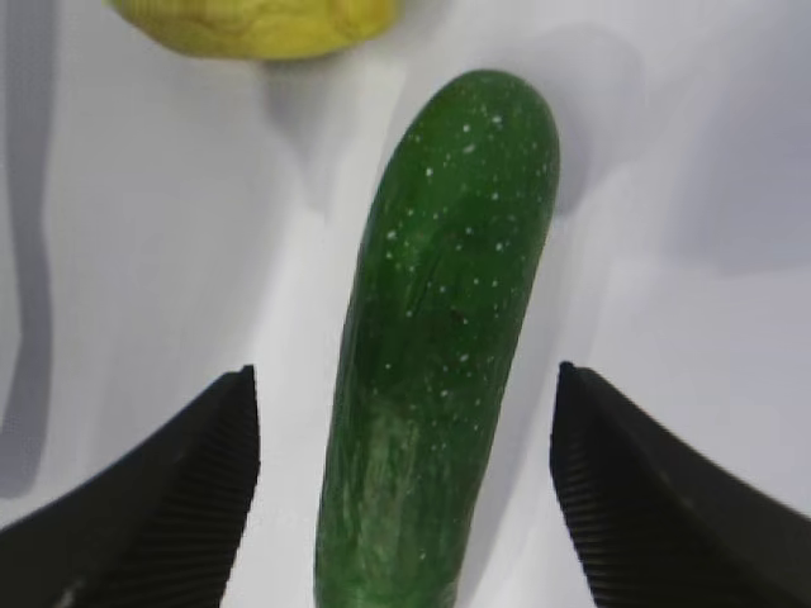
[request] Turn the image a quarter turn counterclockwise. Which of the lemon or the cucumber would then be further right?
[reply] The cucumber
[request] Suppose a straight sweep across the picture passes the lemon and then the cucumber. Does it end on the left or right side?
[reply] Right
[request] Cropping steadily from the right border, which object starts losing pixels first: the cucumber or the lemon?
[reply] The cucumber
